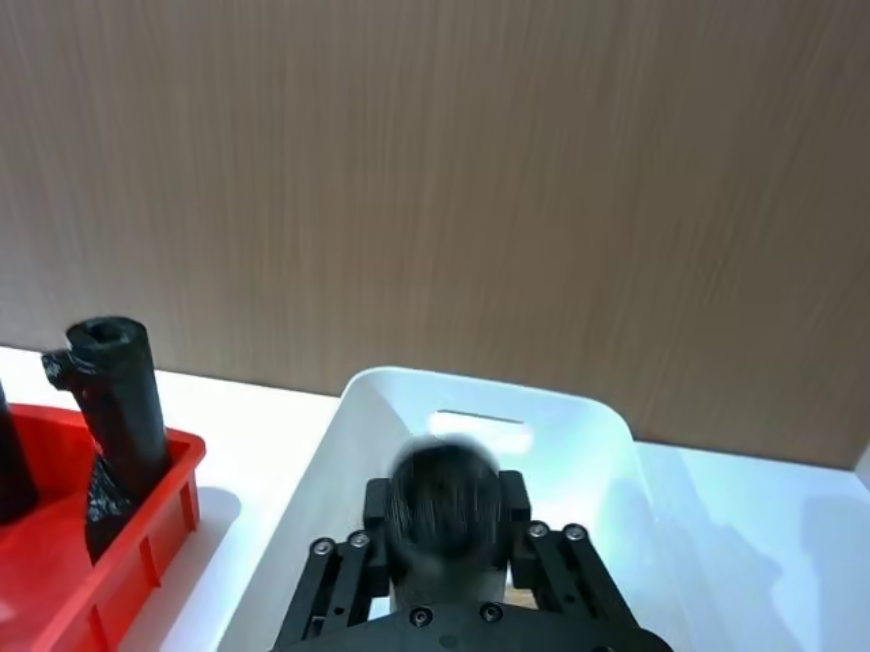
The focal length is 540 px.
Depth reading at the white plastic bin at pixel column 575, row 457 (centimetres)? approximately 39.1 centimeters
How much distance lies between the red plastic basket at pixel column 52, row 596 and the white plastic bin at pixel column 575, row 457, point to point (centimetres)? approximately 35.3 centimeters
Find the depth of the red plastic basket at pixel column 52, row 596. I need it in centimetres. approximately 32.8 centimeters
